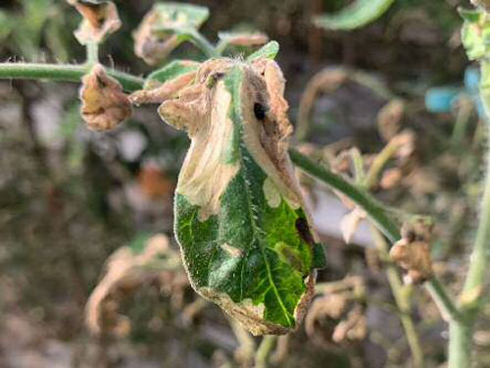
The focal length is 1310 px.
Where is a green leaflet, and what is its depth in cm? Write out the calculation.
Location: (249, 239)
Edges: (225, 75), (269, 332)
Size in the image = √((269 - 225)² + (332 - 75)²) = 261 px
True size ≈ 5.3 cm
Depth = focal length × true size / size in the image = 1310 × 5.3 / 261 = 26.6 cm
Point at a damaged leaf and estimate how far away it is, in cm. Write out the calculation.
Location: (241, 195)
Edges: (216, 60), (269, 333)
Size in the image = √((269 - 216)² + (333 - 60)²) = 278 px
True size ≈ 5.7 cm
Depth = focal length × true size / size in the image = 1310 × 5.7 / 278 = 26.9 cm
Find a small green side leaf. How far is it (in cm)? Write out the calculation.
Location: (171, 72)
Edges: (145, 81), (196, 62)
Size in the image = √((196 - 145)² + (81 - 62)²) = 54 px
True size ≈ 1.3 cm
Depth = focal length × true size / size in the image = 1310 × 1.3 / 54 = 31.5 cm
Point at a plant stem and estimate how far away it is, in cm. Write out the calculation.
Location: (381, 219)
Edges: (291, 148), (460, 315)
Size in the image = √((460 - 291)² + (315 - 148)²) = 238 px
True size ≈ 6.0 cm
Depth = focal length × true size / size in the image = 1310 × 6.0 / 238 = 33.0 cm
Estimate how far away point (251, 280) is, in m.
0.27
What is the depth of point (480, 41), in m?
0.33
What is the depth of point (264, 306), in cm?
26.9
